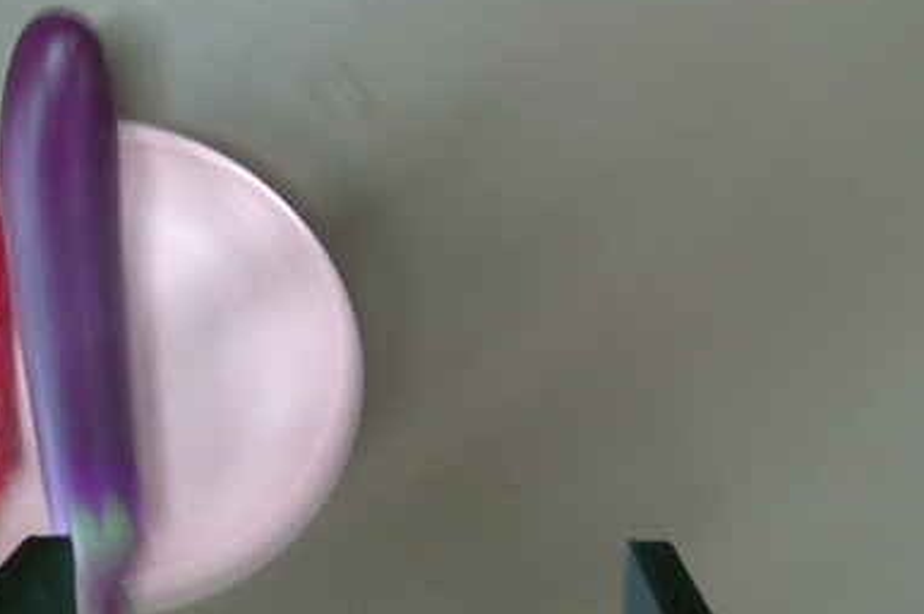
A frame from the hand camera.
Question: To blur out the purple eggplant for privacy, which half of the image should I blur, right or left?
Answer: left

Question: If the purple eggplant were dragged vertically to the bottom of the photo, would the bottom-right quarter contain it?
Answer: no

